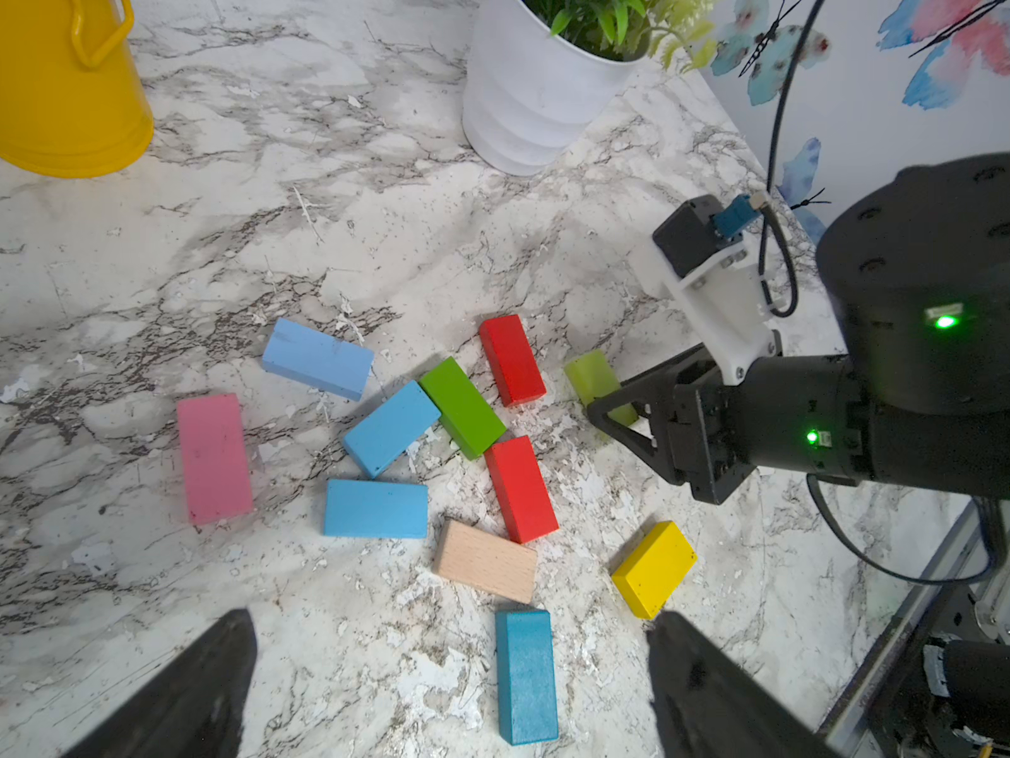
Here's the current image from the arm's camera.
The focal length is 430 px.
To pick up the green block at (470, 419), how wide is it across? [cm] 3.1 cm, roughly.
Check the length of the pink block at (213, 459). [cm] Estimated 6.0 cm.
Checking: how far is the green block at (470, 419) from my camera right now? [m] Roughly 0.276 m from the viewpoint.
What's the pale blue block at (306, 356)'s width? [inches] Just about 1.2 in.
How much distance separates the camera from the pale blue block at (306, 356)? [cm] I'd say 25.3 cm.
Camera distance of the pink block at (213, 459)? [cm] Estimated at 21.9 cm.
